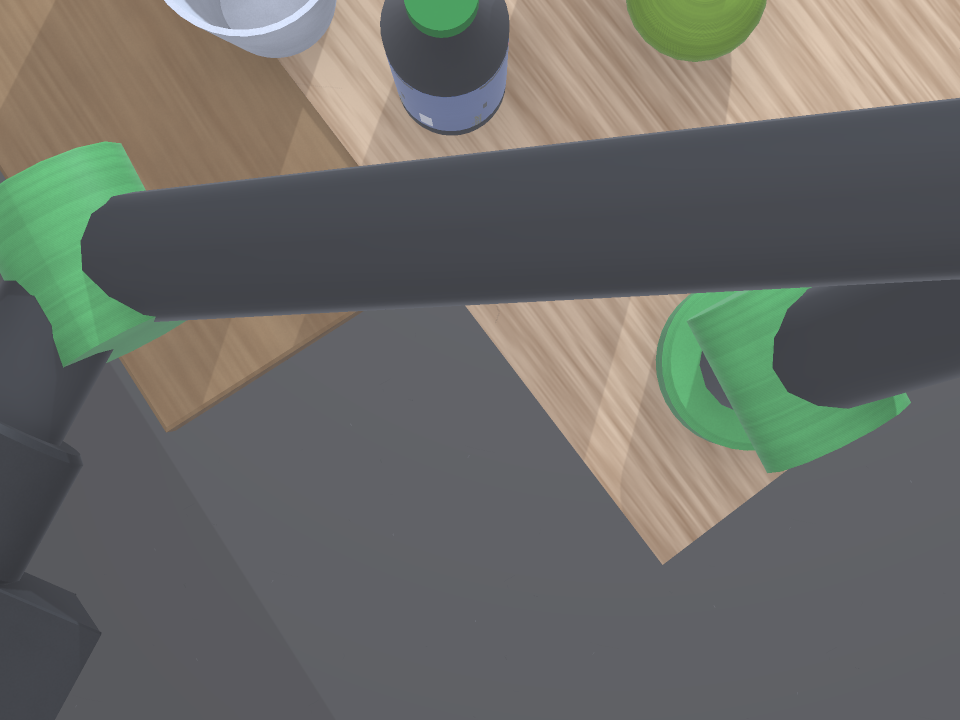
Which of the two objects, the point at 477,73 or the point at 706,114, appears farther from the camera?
the point at 706,114

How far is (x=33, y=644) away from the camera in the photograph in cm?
58.3

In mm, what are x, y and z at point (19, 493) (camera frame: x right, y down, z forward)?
(-174, 50, 568)

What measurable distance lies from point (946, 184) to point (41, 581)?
0.410 meters

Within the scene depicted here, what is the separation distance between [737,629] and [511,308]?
965 millimetres

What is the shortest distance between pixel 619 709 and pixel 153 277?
1.196 metres

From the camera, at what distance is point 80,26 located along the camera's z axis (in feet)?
2.548

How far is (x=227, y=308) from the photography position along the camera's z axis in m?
0.549

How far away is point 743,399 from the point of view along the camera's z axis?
0.613 m

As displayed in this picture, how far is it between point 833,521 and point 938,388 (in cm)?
18.6

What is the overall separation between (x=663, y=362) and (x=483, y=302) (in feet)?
0.828

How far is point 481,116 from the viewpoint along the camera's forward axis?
2.435 feet

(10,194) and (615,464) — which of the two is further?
(615,464)

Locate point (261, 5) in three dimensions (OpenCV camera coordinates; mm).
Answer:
(-112, -182, 770)

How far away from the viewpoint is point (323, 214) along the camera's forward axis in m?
0.510

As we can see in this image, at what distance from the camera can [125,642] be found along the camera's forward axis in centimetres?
164.5

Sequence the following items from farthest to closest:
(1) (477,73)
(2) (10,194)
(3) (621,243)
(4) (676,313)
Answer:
(4) (676,313), (1) (477,73), (2) (10,194), (3) (621,243)

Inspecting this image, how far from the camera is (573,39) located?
773mm

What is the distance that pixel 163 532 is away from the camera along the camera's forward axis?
1646 mm

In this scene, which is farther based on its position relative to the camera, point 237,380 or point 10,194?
point 237,380

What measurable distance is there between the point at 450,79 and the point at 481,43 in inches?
0.86

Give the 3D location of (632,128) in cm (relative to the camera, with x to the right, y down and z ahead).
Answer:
(7.8, -11.9, 77.2)

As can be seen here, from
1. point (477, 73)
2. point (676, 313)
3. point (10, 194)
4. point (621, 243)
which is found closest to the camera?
point (621, 243)
